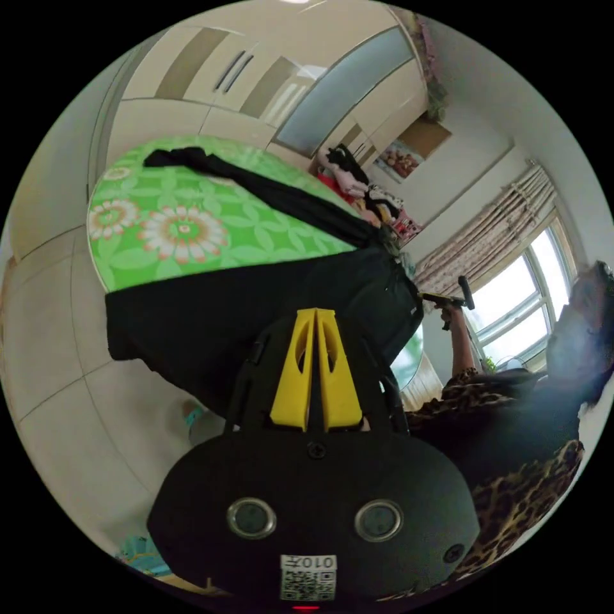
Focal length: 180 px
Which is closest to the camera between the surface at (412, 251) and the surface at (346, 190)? The surface at (346, 190), by the look of it.
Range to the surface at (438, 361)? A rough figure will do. 8 feet from the camera.
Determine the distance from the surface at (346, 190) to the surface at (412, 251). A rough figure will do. Around 5 feet.
